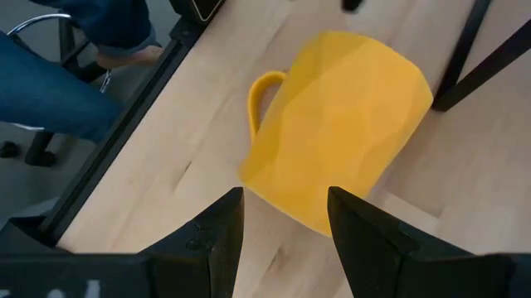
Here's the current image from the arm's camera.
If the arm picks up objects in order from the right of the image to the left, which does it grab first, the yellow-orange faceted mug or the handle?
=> The yellow-orange faceted mug.
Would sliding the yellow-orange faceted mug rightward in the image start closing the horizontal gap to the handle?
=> No.
